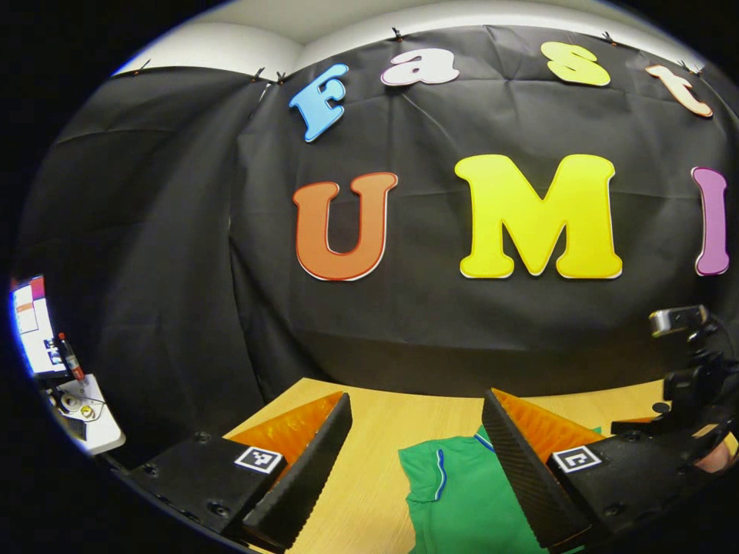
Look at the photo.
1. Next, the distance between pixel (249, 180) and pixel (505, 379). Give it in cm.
87.8 centimetres.
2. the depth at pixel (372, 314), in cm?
50.7 centimetres.
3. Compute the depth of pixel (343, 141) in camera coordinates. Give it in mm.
522 millimetres.
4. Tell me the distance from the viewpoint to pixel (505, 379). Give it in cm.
40.6 centimetres.
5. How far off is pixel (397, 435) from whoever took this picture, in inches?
14.4 inches.
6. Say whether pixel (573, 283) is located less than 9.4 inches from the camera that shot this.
No.
